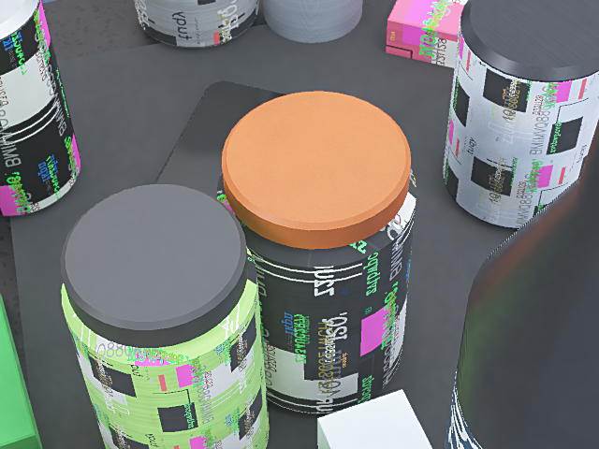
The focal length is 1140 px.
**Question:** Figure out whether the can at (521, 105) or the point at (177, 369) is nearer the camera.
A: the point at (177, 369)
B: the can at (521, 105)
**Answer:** A

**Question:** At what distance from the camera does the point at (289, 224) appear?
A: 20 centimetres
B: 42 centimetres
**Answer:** B

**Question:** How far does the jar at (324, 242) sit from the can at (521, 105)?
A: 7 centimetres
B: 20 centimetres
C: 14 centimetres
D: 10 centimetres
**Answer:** C

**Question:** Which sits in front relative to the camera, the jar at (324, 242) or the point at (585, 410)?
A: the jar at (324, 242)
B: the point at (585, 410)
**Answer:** B

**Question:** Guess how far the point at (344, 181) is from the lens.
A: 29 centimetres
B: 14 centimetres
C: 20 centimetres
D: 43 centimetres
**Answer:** D

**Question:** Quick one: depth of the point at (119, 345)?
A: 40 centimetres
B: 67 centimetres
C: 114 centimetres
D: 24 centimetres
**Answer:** A

